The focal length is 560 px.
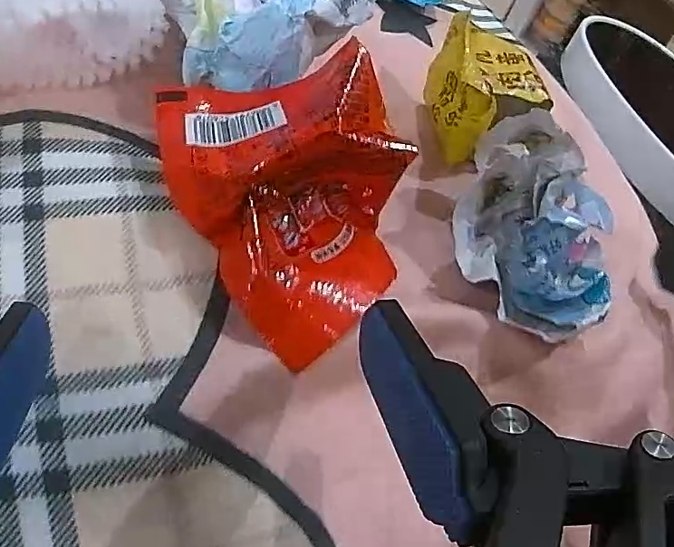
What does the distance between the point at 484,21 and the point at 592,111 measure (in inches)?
3.41

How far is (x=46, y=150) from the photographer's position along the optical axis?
144 mm

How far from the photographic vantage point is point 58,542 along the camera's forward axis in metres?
0.100

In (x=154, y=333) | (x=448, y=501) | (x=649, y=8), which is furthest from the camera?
(x=649, y=8)

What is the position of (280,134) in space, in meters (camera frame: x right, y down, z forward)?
(-0.014, -0.035, 0.138)

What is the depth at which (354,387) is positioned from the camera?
14.9cm

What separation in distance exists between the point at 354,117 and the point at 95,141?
3.11 inches

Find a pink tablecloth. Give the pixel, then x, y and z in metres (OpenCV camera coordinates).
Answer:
(348, 506), at (0.005, 0.058, 0.132)

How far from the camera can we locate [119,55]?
159 mm

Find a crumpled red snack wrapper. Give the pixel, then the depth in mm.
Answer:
(290, 186), 143 mm

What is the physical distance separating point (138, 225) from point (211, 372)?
46 mm

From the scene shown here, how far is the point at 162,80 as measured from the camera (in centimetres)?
18.0

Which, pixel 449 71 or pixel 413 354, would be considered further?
pixel 449 71

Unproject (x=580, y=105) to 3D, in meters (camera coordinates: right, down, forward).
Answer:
(0.151, -0.091, 0.304)

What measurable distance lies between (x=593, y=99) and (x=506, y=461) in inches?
10.87

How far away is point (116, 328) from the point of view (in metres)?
0.129

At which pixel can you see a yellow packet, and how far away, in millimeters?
[480, 86], 190 millimeters

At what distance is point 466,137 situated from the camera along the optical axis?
205 millimetres

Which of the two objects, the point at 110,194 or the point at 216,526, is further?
the point at 110,194

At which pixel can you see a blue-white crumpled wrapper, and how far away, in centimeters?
(544, 241), 16.9 centimeters

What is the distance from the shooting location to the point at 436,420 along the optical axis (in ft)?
0.290
